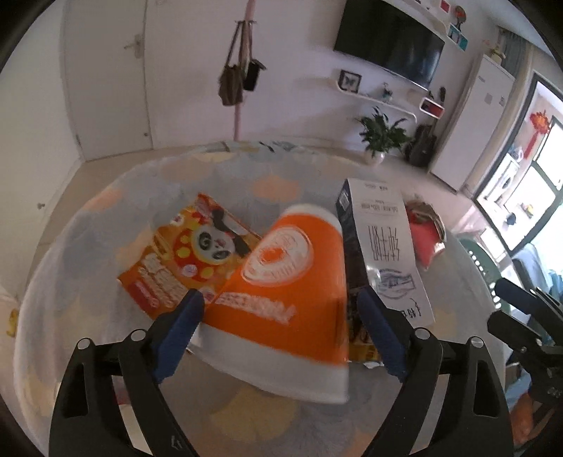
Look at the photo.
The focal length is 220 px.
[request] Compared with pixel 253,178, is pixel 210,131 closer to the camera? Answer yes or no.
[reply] No
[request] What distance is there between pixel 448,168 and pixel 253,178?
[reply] Approximately 2.62 m
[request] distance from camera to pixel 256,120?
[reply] Approximately 1.54 m
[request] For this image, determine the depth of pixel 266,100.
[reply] Approximately 1.42 m
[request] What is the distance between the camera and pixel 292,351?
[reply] Approximately 0.08 m
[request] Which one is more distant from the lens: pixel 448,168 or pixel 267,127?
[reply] Pixel 448,168
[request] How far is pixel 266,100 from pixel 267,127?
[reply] Approximately 0.25 m
